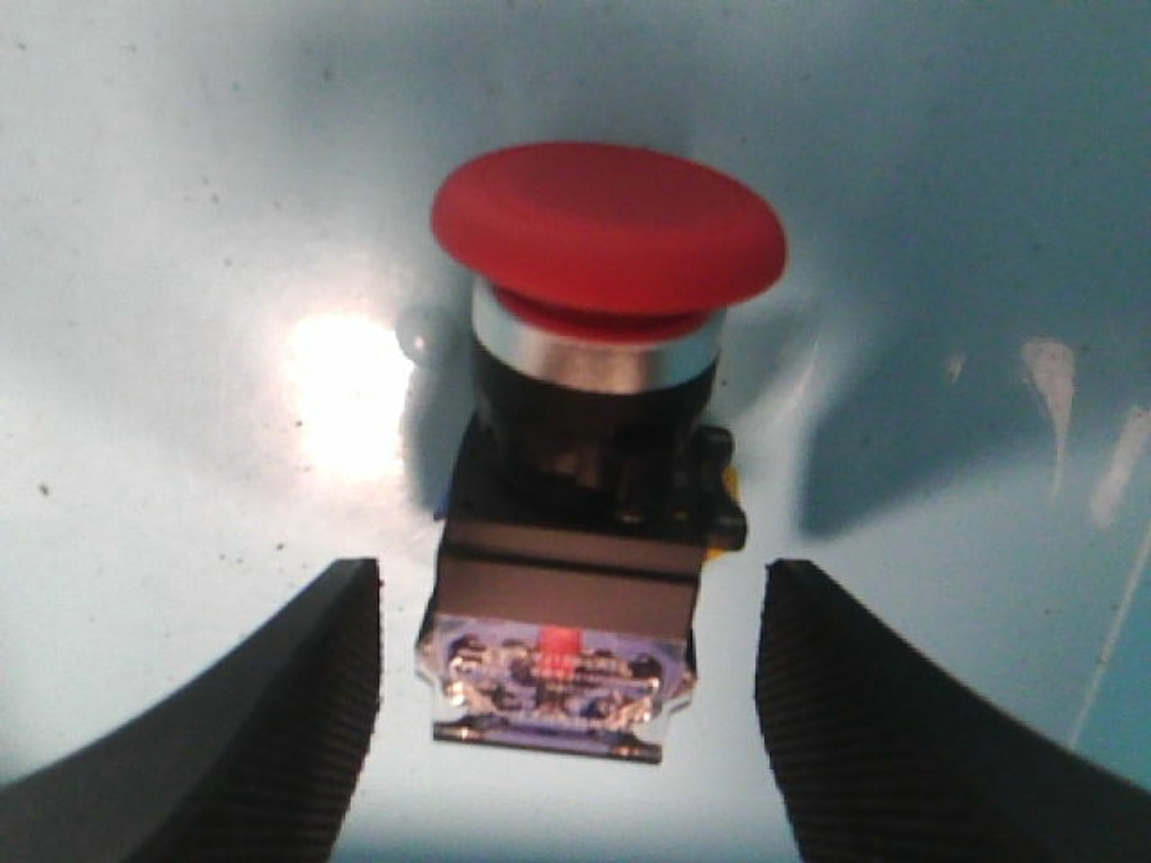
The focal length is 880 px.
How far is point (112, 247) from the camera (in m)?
0.127
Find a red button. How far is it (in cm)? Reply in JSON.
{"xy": [601, 229], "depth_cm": 8.8}
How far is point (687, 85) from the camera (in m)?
0.113
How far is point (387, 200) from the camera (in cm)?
12.2
